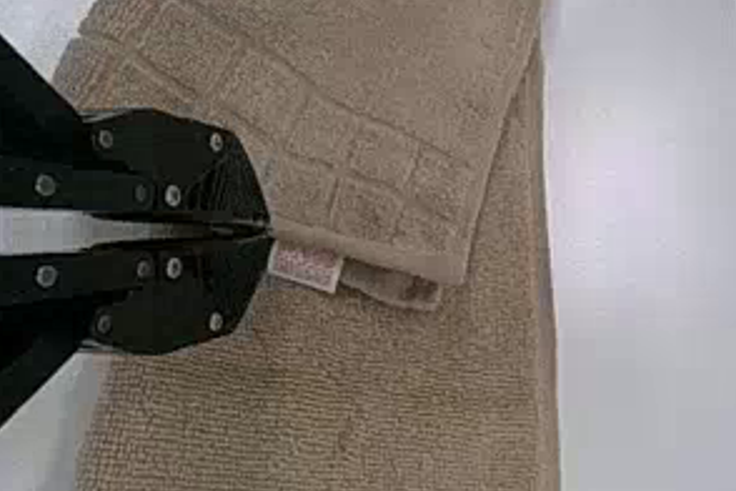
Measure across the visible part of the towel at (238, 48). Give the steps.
Real size ≈ 17.4 cm
Edge pixels: (94, 6), (502, 126)
Apparent size = sqrt((502 - 94)^2 + (126 - 6)^2) = 425 px
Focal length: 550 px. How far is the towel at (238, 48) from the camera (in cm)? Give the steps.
Depth = focal length * real size / apparent size = 550 * 17.4 / 425 = 22.5 cm
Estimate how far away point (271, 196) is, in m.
0.21
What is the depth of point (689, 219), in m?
0.31
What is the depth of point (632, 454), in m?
0.24
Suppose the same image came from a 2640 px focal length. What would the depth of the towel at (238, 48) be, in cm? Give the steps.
Depth = focal length * real size / apparent size = 2640 * 17.4 / 425 = 108.1 cm
